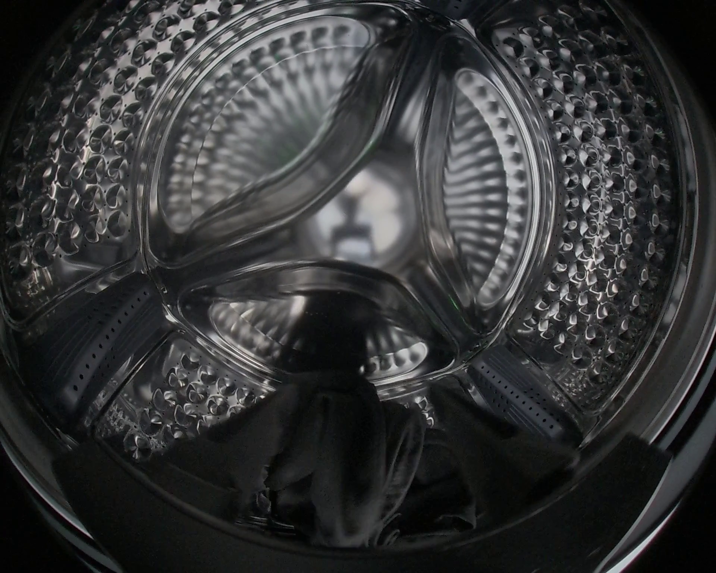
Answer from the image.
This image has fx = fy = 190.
- Answer this for the image: the point at [405, 188] closer to the camera than the point at [298, 277]? (yes/no)
- yes
- Along the viewing direction, how far away is the point at [437, 302] (cm)?
- 21.3 cm
- The point at [383, 157]: less than 20 cm from camera? (yes/no)
- yes
- From where this photo was taken, how far away is the point at [201, 328] (cm)?
- 19.7 cm
- Can you tell how far the point at [382, 125] is from the camera (cm)?
- 12.0 cm
